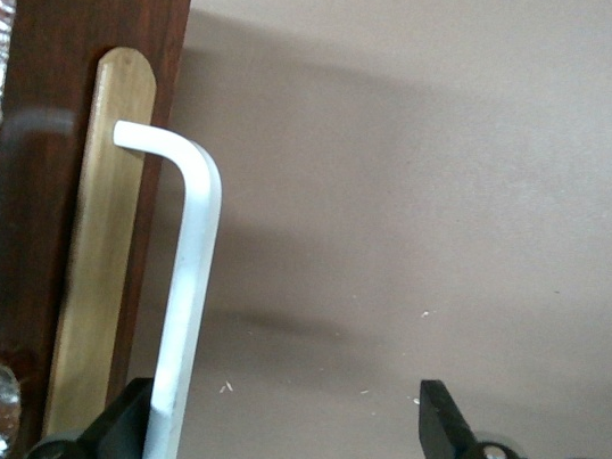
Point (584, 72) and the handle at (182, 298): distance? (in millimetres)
The distance of point (584, 72) from the handle at (182, 298) is about 248 mm.
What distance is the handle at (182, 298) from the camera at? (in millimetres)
The handle at (182, 298) has a depth from the camera of 127 mm.
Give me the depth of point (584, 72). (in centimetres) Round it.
In this image, the depth of point (584, 72) is roughly 24 cm.
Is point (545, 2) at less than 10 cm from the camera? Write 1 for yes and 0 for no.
0
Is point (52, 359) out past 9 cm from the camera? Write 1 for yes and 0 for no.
1
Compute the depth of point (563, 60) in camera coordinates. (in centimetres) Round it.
In camera coordinates, point (563, 60) has a depth of 24 cm.
